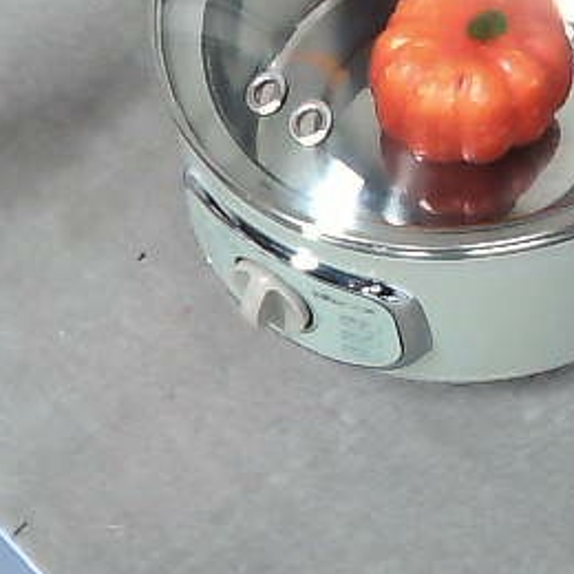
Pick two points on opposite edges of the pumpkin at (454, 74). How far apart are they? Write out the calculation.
Physical size ≈ 7.8 cm
Opposite edges: (372, 88), (572, 56)
Size in the image = √((572 - 372)² + (88 - 56)²) = 203 px
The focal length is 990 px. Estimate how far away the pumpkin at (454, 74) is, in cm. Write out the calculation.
Depth = focal length · physical size / size in the image = 990 · 7.8 / 203 = 38.0 cm
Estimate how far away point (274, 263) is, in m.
0.38
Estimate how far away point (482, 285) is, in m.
0.35
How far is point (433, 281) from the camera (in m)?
0.35
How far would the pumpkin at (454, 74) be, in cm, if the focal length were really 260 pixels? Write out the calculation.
Depth = focal length · physical size / size in the image = 260 · 7.8 / 203 = 10.0 cm
